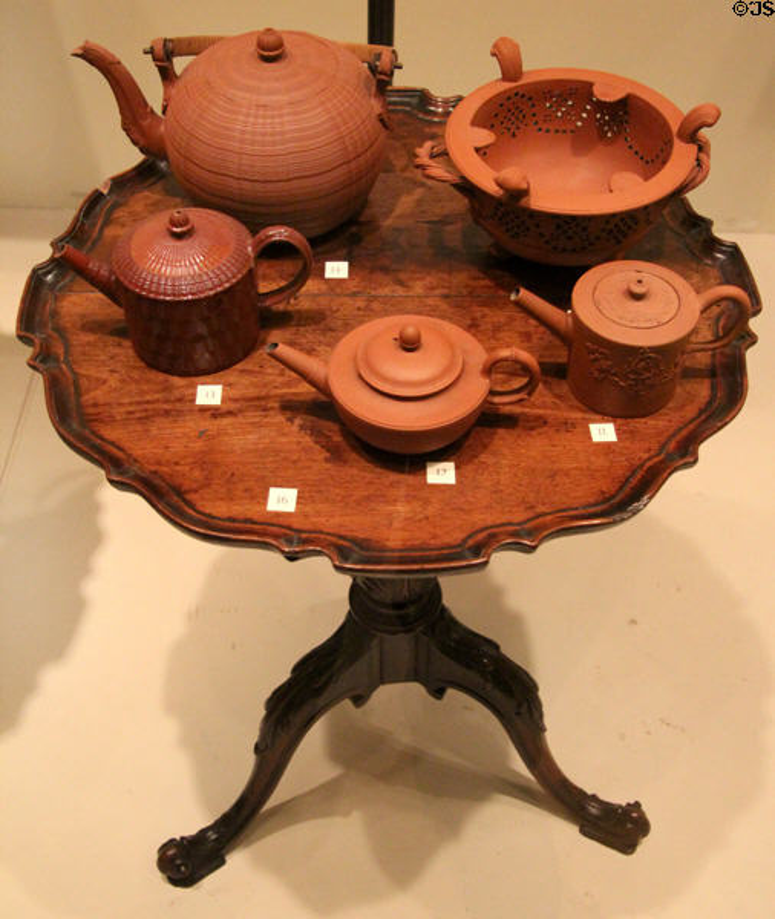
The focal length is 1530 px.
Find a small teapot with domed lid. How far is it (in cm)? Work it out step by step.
Pixel: (411, 382)
Edge pixels: (267, 351), (536, 385)
Size in pixels = √((536 - 267)² + (385 - 351)²) = 271 px
Physical size ≈ 18.3 cm
Depth = focal length · physical size / size in pixels = 1530 · 18.3 / 271 = 103.3 cm
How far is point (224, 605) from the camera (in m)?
1.533
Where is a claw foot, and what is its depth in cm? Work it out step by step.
Pixel: (614, 823)
Edge pixels: (582, 814), (647, 833)
Size in pixels = √((647 - 582)² + (833 - 814)²) = 68 px
Physical size ≈ 5.8 cm
Depth = focal length · physical size / size in pixels = 1530 · 5.8 / 68 = 130.5 cm
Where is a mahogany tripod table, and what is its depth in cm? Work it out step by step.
Pixel: (362, 481)
Edge pixels: (25, 304), (625, 518)
Size in pixels = √((625 - 25)² + (518 - 304)²) = 637 px
Physical size ≈ 46.1 cm
Depth = focal length · physical size / size in pixels = 1530 · 46.1 / 637 = 110.7 cm
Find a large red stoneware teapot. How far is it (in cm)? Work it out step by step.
Pixel: (264, 121)
Edge pixels: (74, 54), (383, 149)
Size in pixels = √((383 - 74)² + (149 - 54)²) = 323 px
Physical size ≈ 24.3 cm
Depth = focal length · physical size / size in pixels = 1530 · 24.3 / 323 = 115.1 cm
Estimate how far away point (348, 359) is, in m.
1.052
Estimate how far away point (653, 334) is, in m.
1.036
